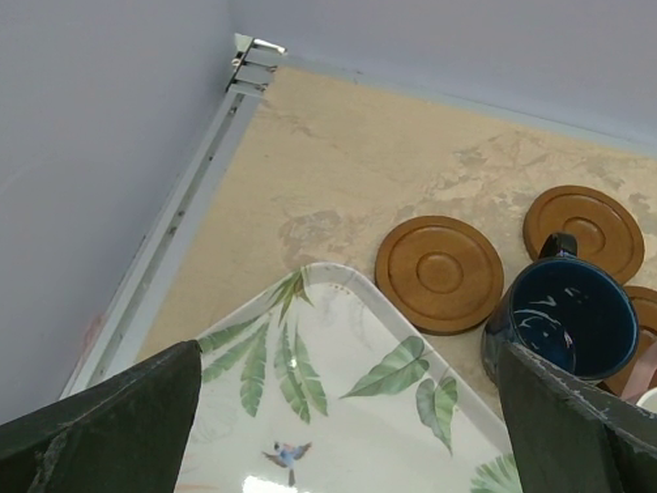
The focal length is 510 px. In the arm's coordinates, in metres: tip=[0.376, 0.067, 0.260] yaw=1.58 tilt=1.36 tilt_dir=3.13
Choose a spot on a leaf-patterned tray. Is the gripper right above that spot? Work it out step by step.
Leaf-patterned tray: at (336, 429)
Spot straight below the gripper: (333, 472)
Error right in the picture ~ 0.001 m
Error up in the picture ~ 0.029 m
Picture right, in the arm's axes = (cos(yaw), sin(yaw)) = (cos(1.58), sin(1.58)) = (-0.009, 1.000)
Picture up, in the arm's axes = (-sin(yaw), cos(yaw)) = (-1.000, -0.009)
Move = error right * picture right + error up * picture up = 0.001 * (-0.009, 1.000) + 0.029 * (-1.000, -0.009) = (-0.029, 0.001) m
New position = tip + move = (0.376, 0.067) + (-0.029, 0.001) = (0.347, 0.068) m
Distance to move = sqrt((-0.029)**2 + 0.001**2) = 0.029 m
Lined up (within 0.02 m)? 0.029 >= 0.02, so no
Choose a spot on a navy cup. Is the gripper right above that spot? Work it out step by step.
Navy cup: at (563, 310)
Spot straight below the gripper: (333, 472)
Error right in the picture ~ 0.170 m
Error up in the picture ~ 0.111 m
Picture right, in the arm's axes = (cos(yaw), sin(yaw)) = (cos(1.58), sin(1.58)) = (-0.009, 1.000)
Picture up, in the arm's axes = (-sin(yaw), cos(yaw)) = (-1.000, -0.009)
Move = error right * picture right + error up * picture up = 0.170 * (-0.009, 1.000) + 0.111 * (-1.000, -0.009) = (-0.113, 0.169) m
New position = tip + move = (0.376, 0.067) + (-0.113, 0.169) = (0.263, 0.236) m
Distance to move = sqrt((-0.113)**2 + 0.169**2) = 0.203 m
Lined up (within 0.02 m)? 0.203 >= 0.02, so no
